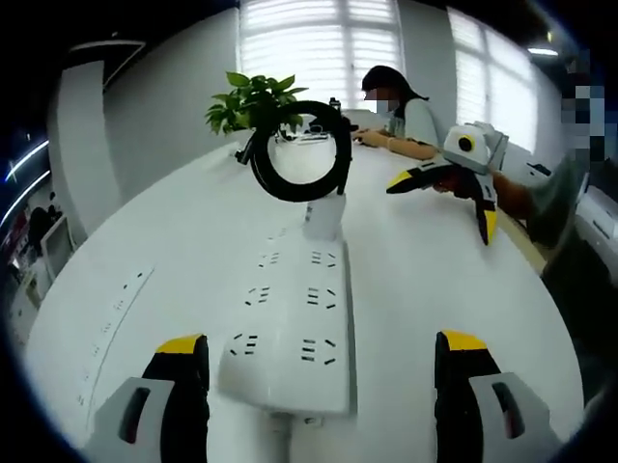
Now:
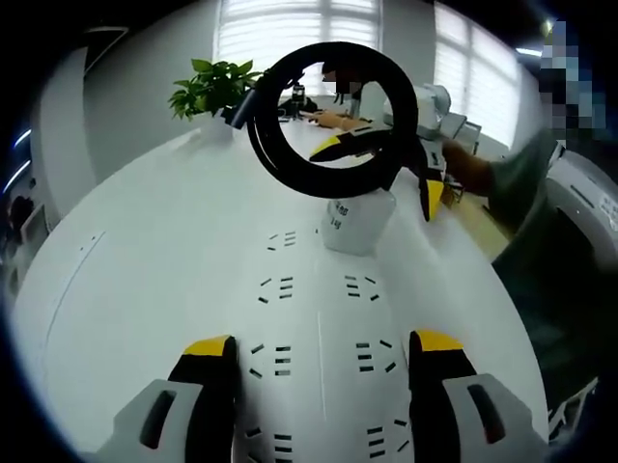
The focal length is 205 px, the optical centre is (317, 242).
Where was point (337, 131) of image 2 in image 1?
[385, 152]
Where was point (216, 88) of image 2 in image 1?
[261, 103]
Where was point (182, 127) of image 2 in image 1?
[210, 143]
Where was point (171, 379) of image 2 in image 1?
on the gripper
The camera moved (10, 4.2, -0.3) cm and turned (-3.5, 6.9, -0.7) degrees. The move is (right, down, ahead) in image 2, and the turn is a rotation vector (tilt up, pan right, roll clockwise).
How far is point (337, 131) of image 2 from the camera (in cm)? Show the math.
Same point in image 1: (385, 152)
Lens distortion: too large to triangulate
Depth by eye ~ 67.8 cm
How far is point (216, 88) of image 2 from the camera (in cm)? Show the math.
Same point in image 1: (261, 103)
Lens distortion: too large to triangulate
Depth by eye ~ 48.9 cm
